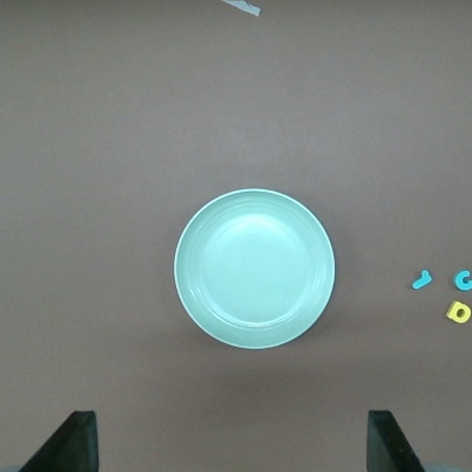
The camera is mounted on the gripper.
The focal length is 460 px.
**depth from camera for the plate at [254, 263]
1) 1.05 m
2) 0.58 m**
2

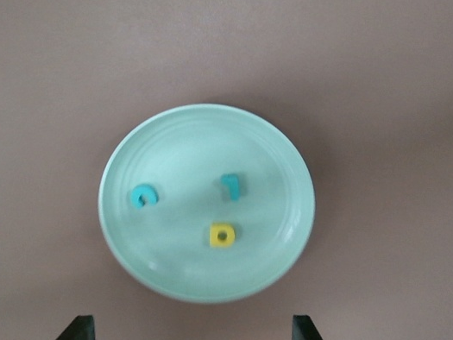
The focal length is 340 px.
**depth from camera for the plate at [173, 160]
1) 0.43 m
2) 0.31 m
3) 0.60 m
4) 0.85 m**
2

